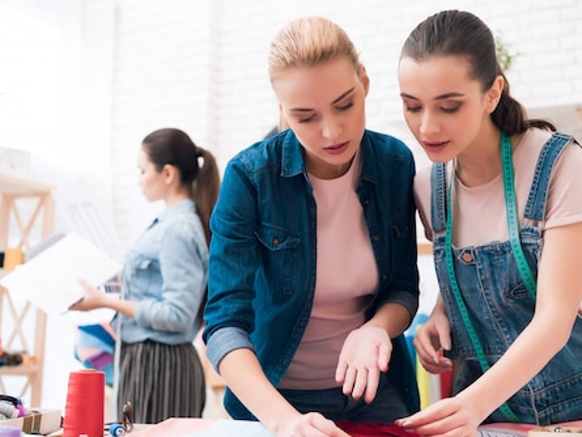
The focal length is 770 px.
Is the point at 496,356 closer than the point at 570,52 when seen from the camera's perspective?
Yes

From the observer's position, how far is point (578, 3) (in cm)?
418

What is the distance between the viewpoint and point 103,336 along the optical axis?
2991 millimetres

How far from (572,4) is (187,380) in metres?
2.93

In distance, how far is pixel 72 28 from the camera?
16.8 ft

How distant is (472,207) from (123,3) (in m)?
4.60

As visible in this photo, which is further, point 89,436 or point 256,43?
point 256,43

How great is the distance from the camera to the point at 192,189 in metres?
3.02

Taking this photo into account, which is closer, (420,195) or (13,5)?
(420,195)

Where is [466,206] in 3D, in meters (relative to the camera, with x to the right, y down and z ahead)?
(0.33, -0.02, 1.45)

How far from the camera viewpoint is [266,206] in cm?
147

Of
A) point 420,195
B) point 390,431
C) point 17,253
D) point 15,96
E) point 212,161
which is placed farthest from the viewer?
point 15,96

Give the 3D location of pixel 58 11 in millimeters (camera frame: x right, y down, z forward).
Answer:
(-1495, -1333, 5017)

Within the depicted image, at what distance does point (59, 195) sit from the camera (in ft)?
16.0

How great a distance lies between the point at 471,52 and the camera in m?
1.33

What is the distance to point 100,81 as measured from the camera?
208 inches

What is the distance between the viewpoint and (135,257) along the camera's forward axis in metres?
2.89

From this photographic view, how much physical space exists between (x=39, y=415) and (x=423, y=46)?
0.93m

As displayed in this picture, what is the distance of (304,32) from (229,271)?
0.45 m

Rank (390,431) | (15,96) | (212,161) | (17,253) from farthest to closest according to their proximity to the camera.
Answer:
(15,96) > (17,253) > (212,161) > (390,431)

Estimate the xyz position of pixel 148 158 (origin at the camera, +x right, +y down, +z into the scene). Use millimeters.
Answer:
(-547, -229, 2994)

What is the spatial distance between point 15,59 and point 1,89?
0.75ft

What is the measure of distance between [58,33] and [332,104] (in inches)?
163
